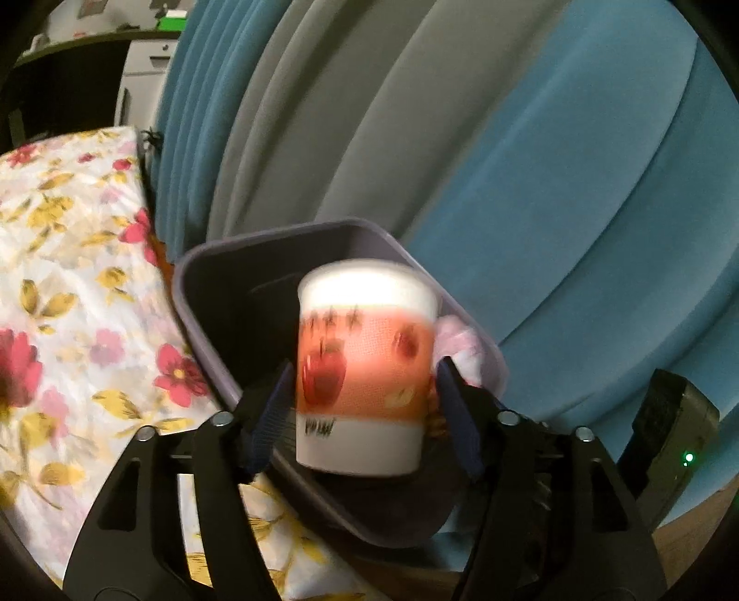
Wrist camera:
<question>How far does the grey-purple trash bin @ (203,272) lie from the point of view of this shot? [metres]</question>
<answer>The camera is 0.172 m from the grey-purple trash bin @ (203,272).</answer>
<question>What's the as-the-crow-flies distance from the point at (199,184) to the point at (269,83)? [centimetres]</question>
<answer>Best guess: 23.9 cm.</answer>
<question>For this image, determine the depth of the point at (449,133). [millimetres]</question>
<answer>242 mm.</answer>
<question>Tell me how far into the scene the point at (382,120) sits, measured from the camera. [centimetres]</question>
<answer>24.2 cm or so.</answer>
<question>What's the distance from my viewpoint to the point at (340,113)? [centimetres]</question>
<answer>I'd estimate 26.9 cm.</answer>
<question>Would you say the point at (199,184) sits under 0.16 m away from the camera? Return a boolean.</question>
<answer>False</answer>
